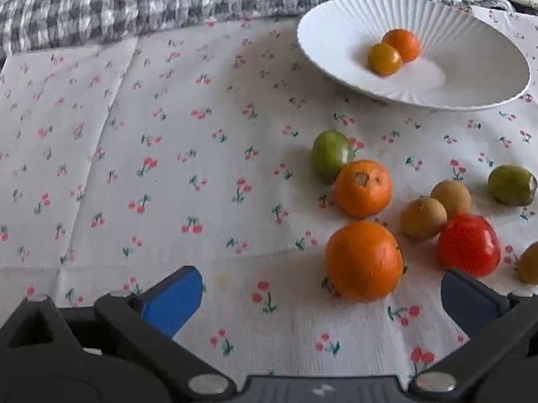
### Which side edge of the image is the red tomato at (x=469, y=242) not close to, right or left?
left

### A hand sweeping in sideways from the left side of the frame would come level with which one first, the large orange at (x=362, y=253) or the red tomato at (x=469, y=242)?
the large orange

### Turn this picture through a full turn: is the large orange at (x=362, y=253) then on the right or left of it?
right

